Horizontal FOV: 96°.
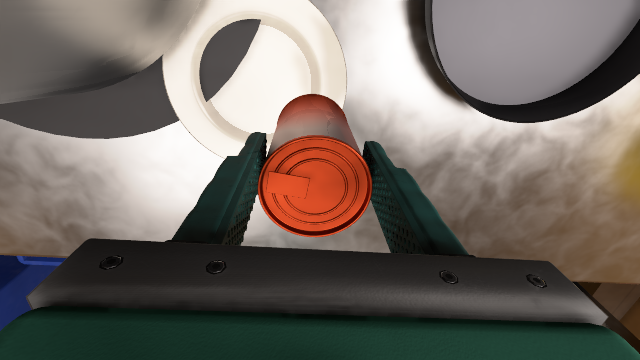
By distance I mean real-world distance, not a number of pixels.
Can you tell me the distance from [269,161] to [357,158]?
0.163ft

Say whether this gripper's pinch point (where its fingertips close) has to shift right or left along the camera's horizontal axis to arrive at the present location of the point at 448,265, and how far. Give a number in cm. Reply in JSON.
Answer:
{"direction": "right", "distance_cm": 3.8}

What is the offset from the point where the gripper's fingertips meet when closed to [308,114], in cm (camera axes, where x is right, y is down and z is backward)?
(-0.4, -2.6, 0.7)

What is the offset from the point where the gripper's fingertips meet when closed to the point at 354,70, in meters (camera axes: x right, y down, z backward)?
(0.051, -0.132, -0.195)

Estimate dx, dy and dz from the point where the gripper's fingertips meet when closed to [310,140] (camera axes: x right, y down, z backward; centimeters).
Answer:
(-0.2, -0.2, 4.7)

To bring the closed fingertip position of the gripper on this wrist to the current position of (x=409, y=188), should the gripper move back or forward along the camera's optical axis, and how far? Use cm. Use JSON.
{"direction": "back", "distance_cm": 6.5}

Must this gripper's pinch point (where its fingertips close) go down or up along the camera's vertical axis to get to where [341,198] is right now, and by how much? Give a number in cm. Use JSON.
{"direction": "down", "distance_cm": 3.1}

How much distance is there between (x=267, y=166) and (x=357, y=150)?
53mm

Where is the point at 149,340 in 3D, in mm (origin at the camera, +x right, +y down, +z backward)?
(-31, 29, -52)

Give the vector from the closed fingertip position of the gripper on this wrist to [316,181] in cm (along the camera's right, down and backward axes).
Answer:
(0.2, 2.0, 3.5)

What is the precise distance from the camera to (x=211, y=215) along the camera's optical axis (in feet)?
0.349

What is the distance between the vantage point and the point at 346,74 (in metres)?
0.385

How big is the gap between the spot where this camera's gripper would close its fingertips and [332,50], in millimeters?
221

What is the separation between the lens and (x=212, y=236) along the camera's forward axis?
0.096m

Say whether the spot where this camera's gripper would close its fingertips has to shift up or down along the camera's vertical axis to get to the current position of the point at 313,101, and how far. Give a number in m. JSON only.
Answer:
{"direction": "up", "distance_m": 0.044}

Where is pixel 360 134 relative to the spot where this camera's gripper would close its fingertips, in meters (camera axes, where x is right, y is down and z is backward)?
(0.066, -0.050, -0.238)

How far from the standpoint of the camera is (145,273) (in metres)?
0.067

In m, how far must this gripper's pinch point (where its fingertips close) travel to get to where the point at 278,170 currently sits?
0.046

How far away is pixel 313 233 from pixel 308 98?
12.0 cm

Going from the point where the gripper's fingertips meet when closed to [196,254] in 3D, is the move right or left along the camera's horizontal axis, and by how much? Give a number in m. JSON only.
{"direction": "left", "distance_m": 0.028}
